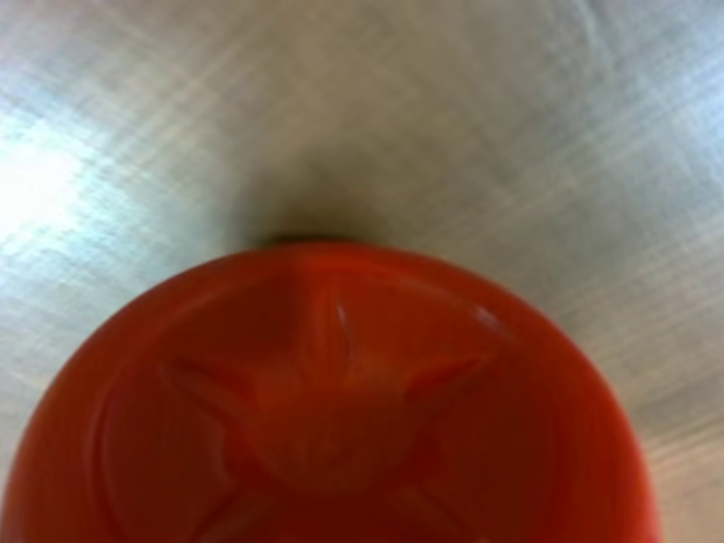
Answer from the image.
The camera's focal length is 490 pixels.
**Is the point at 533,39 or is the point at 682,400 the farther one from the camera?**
the point at 682,400

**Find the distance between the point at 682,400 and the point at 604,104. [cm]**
around 6.3 centimetres

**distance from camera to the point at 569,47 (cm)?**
around 6.3 centimetres

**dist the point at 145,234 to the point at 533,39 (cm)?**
around 6.0 centimetres

